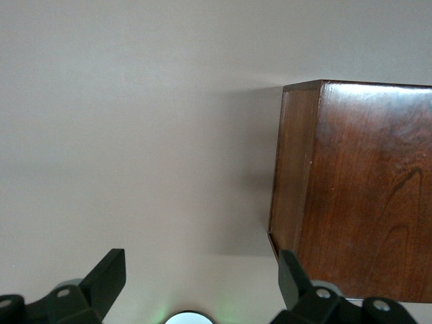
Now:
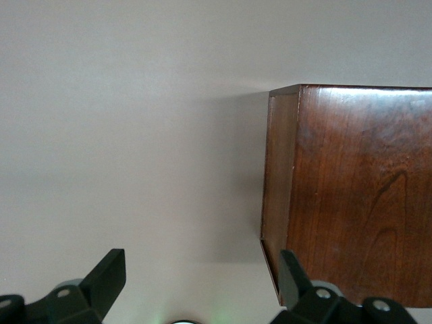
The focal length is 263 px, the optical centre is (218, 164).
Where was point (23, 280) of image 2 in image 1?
[32, 267]
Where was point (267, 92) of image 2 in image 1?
[281, 87]
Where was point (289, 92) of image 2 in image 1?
[307, 88]
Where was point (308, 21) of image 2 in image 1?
[325, 17]
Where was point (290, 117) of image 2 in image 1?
[309, 112]
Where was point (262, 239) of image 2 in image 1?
[270, 233]
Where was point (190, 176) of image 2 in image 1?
[201, 169]
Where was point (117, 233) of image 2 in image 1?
[126, 223]
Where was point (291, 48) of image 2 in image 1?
[307, 43]
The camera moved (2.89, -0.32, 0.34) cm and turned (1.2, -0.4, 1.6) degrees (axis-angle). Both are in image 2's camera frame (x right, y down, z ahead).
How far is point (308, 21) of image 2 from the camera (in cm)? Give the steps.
Same point in image 1: (325, 17)
Lens distortion: small
Without the rotation = (325, 17) rotated by (-1.2, 0.4, -1.6) degrees = (322, 21)
Disparity in x = 322 - 308 = 14 px
Pixels from centre = 322 - 218 = 104 px
Depth = (focal length * move right - pixels from centre * move ahead) / disparity = (263 * 2.89 - 104 * 0.34) / 14 = (760.07 - 35.36) / 14 = 724.71 / 14 = 51.8 cm
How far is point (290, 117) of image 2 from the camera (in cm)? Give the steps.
Same point in image 1: (309, 112)
Lens distortion: small
Without the rotation = (309, 112) rotated by (-1.2, 0.4, -1.6) degrees = (309, 115)
Disparity in x = 309 - 290 = 19 px
Pixels from centre = 309 - 218 = 91 px
Depth = (focal length * move right - pixels from centre * move ahead) / disparity = (263 * 2.89 - 91 * 0.34) / 19 = (760.07 - 30.94) / 19 = 729.13 / 19 = 38.4 cm
